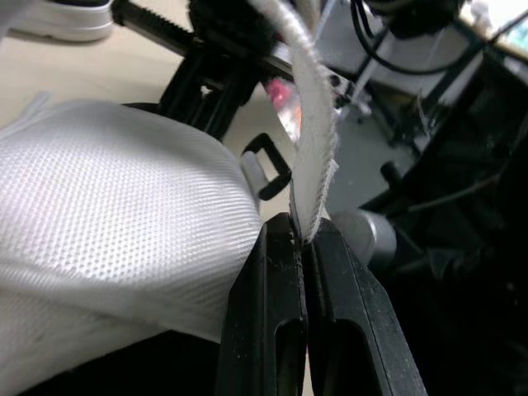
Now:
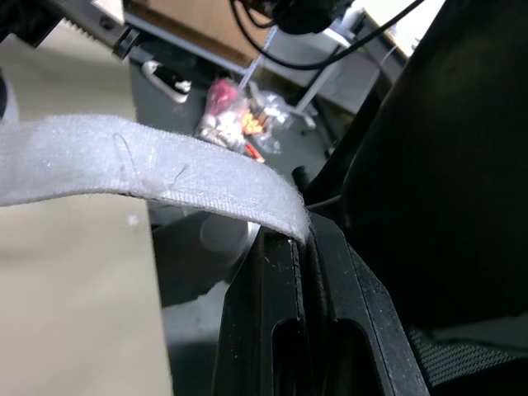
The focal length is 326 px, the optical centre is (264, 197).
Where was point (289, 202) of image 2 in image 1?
moved
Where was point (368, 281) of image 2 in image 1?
on the gripper
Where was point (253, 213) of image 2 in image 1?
moved
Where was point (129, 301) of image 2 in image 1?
hidden
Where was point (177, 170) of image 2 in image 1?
moved
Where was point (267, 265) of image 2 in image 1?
on the gripper
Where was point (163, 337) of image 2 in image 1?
hidden
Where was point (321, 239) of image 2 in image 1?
on the gripper
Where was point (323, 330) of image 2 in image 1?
on the gripper
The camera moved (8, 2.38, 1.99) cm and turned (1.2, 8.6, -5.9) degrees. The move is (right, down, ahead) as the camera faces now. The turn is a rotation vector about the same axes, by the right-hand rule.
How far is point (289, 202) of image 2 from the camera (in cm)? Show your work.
Same point in image 1: it moved, so can't triangulate
Depth by eye ≈ 7.8 cm
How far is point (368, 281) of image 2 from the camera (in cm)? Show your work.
Same point in image 1: it moves with the camera, so can't triangulate
Depth by eye ≈ 6.7 cm
